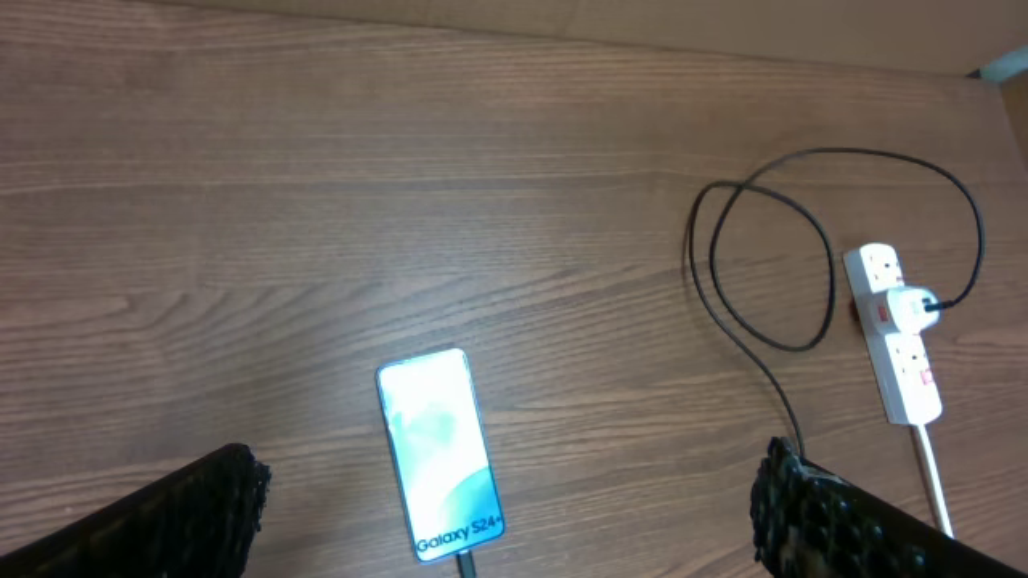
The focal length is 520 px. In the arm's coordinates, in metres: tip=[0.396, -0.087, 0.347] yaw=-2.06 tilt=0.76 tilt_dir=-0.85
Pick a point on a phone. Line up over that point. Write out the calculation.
Phone: at (426, 390)
Going straight down, the gripper lands at: (372, 432)
Offset right in the picture ≈ 0.040 m
Offset up in the picture ≈ 0.033 m
Picture right, in the arm's axes = (cos(yaw), sin(yaw)) = (cos(-2.06), sin(-2.06)) = (-0.470, -0.883)
Picture up, in the arm's axes = (-sin(yaw), cos(yaw)) = (0.883, -0.470)
Move = offset right × picture right + offset up × picture up = 0.040 × (-0.470, -0.883) + 0.033 × (0.883, -0.470) = (0.010, -0.051) m
Target = tip + move = (0.396, -0.087) + (0.010, -0.051) = (0.406, -0.138) m
Distance to move = √(0.010² + (-0.051)²) = 0.052 m
Lined up already (within 0.02 m)? 0.052 ≥ 0.02, so no
